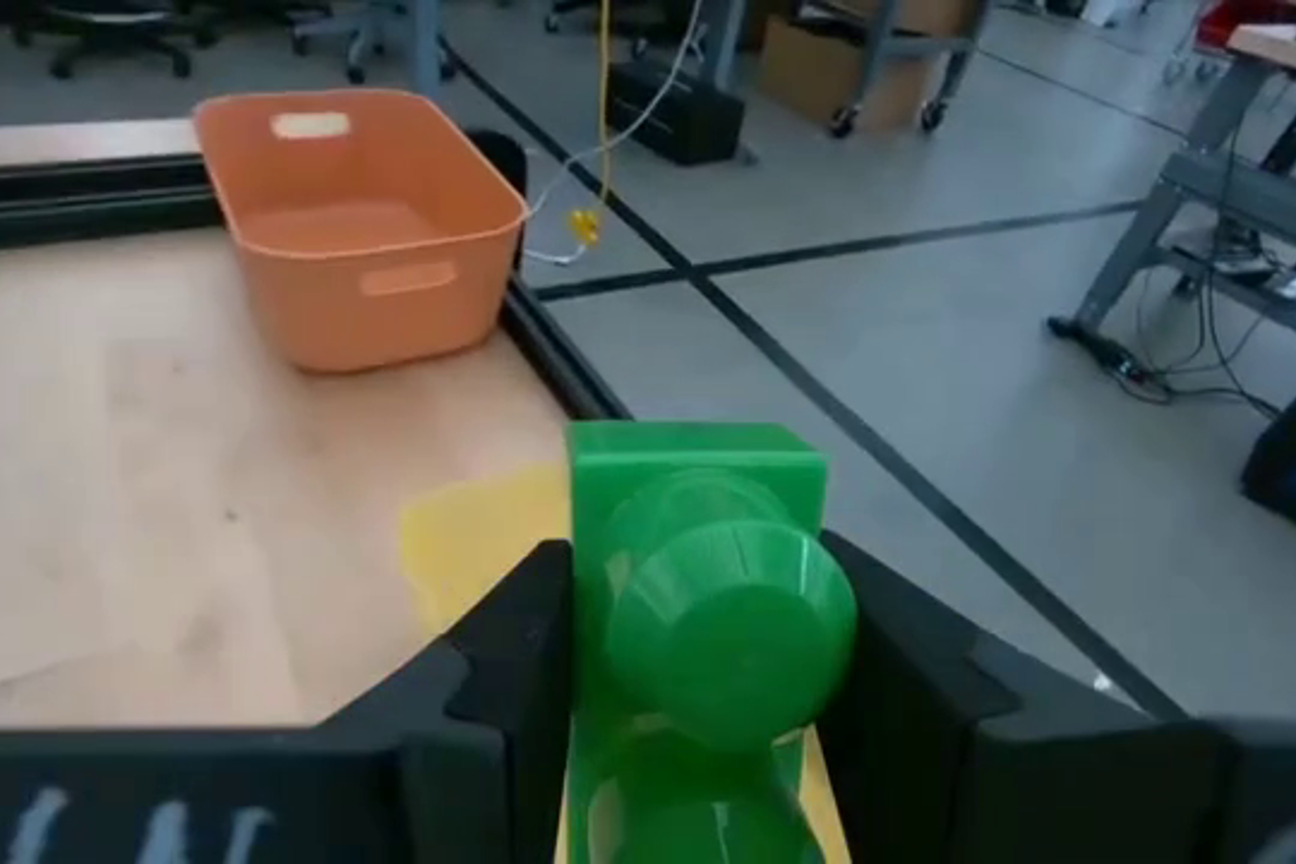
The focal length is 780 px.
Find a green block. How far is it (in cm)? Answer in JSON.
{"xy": [716, 603], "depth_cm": 7.3}
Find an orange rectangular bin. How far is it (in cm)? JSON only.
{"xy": [373, 214], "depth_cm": 52.4}
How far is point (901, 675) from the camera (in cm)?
7.0
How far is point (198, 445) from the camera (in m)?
0.35
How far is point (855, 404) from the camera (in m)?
1.86
